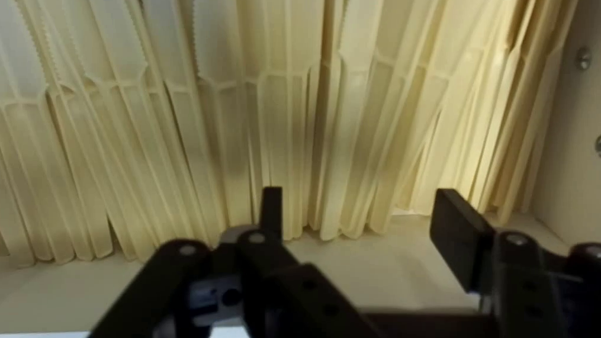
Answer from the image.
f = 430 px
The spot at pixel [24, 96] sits 16.9 centimetres from the camera.
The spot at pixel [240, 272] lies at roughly 11.6 centimetres from the camera.
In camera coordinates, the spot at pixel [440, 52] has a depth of 17.9 centimetres.
